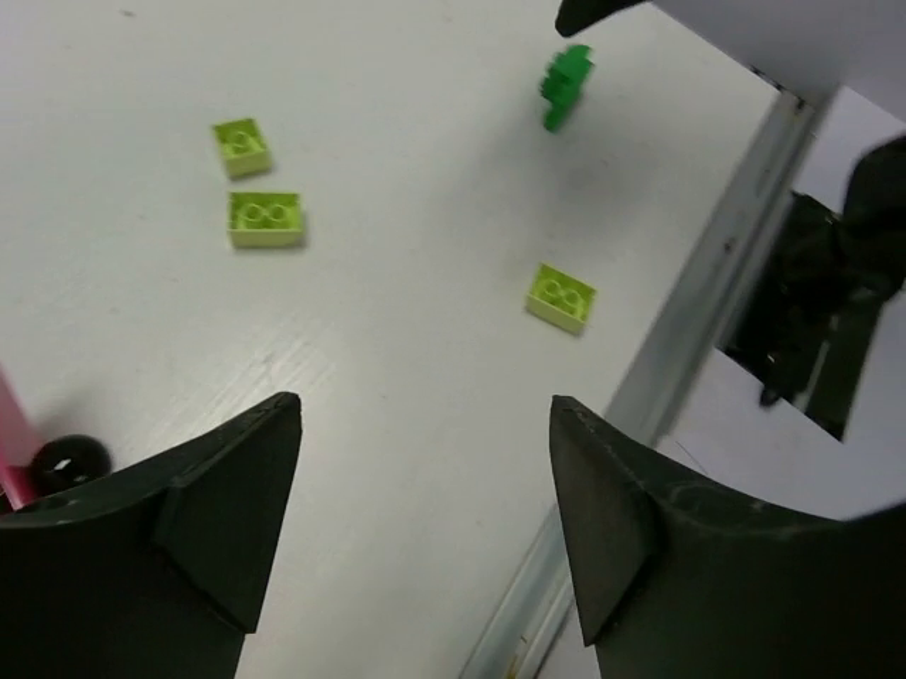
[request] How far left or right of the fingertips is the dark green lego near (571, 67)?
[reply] Seen from the wrist camera, the dark green lego near (571, 67) is offset from the fingertips by 11 cm right.
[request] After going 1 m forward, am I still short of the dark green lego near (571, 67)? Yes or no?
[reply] No
